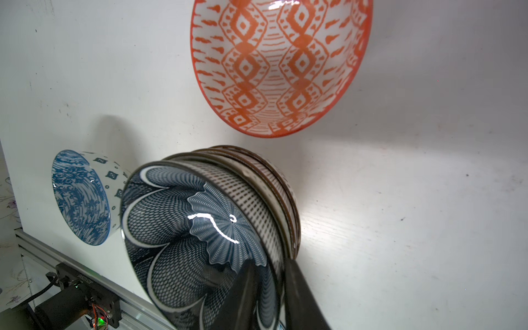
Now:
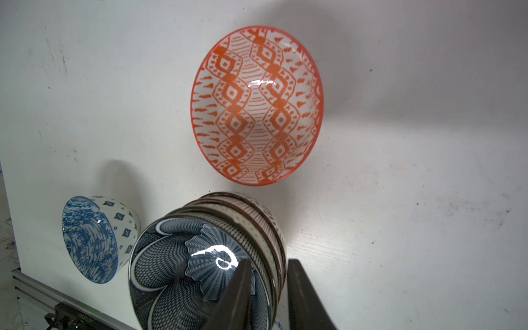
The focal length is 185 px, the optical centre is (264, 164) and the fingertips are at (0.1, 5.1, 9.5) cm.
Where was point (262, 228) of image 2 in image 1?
[276, 188]
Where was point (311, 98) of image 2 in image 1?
[349, 23]
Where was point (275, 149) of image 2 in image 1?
[293, 100]
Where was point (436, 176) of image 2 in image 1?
[499, 141]
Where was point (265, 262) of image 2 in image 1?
[280, 228]
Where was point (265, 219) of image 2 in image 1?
[278, 180]
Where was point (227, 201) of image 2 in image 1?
[233, 153]
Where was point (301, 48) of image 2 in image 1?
out of view
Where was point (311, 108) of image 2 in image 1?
[348, 38]
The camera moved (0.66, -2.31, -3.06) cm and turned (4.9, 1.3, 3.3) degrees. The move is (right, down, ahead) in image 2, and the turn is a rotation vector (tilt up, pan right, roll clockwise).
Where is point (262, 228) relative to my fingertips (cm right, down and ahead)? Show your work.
Same point in image 1: (276, 188)
Lens distortion: small, but non-square pixels can throw off triangulation
Depth by eye ≈ 13.5 cm
Right of the camera ≈ -0.1 cm
Down from the camera ≈ 4.4 cm
Offset = (right, down, depth) − fingertips = (-0.1, 4.4, 13.5) − (0.1, 5.1, 9.5) = (-0.2, -0.7, 4.0) cm
Would closing now pinch that exact spot? no
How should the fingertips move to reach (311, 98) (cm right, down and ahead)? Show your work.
Same point in image 1: (349, 23)
Lens distortion: small
With the camera's turn undone = (349, 23) rotated by (-4.9, -1.3, -3.3) degrees = (332, 44)
Shift in y = 44 − 98 = -54 px
Pixels from centre = 44 − 164 = -120 px
Depth = (focal length × move down − pixels from centre × move ahead) / shift = (185 × (-2.31) − (-120) × (-3.06)) / (-54) = (-427.35 − 367.2) / (-54) = -794.55 / (-54) = 14.7 cm
Right of the camera ≈ 3.7 cm
Down from the camera ≈ -4.9 cm
Offset = (right, down, depth) − fingertips = (3.7, -4.9, 14.7) − (0.1, 5.1, 9.5) = (3.6, -10.0, 5.2) cm
Would closing now pinch that exact spot? no
